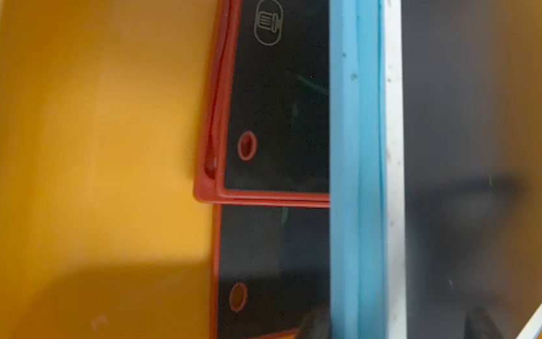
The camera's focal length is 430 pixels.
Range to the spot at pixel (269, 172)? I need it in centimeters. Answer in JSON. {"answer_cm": 19.6}
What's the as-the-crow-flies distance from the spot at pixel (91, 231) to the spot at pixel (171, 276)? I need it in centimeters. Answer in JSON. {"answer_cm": 3.5}
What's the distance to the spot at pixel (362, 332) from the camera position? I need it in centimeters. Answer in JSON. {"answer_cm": 8.8}
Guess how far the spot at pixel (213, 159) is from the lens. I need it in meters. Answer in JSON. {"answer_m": 0.196}
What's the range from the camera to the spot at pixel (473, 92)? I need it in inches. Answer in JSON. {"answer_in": 5.5}
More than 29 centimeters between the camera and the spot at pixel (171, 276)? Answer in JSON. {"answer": false}
